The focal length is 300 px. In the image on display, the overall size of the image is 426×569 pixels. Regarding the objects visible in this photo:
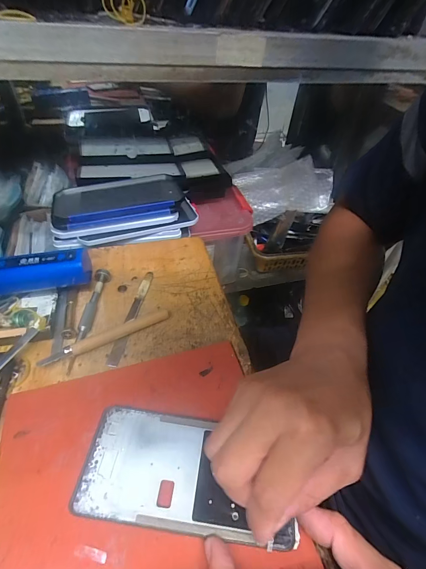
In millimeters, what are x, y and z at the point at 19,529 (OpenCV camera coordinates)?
(-127, 161, 194)

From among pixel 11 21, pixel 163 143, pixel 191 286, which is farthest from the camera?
pixel 163 143

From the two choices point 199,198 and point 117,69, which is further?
point 199,198

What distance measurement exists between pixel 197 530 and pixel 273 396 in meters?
0.10

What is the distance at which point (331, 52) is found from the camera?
298mm

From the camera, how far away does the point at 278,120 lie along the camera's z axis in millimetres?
619

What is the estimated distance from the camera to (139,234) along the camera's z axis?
1.393 ft

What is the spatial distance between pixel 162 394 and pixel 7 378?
0.466ft

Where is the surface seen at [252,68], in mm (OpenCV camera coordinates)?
(40, -215, 294)

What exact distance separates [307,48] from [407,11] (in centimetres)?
12.9

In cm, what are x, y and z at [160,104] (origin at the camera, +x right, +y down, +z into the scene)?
(-8.5, -29.4, 48.2)

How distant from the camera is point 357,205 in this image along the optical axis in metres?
0.34

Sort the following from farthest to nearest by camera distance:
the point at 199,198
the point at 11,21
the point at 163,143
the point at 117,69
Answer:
the point at 163,143
the point at 199,198
the point at 117,69
the point at 11,21

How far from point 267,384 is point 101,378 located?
15.6 centimetres

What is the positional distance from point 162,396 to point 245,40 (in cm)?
33.5

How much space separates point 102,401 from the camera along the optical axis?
25.5cm

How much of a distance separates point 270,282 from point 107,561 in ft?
1.68

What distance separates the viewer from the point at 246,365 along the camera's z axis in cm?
29.4

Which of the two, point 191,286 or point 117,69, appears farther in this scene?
point 191,286

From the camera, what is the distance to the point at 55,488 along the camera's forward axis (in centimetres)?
21.1

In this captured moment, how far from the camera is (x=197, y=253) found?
15.94 inches

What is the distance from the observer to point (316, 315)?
269 millimetres
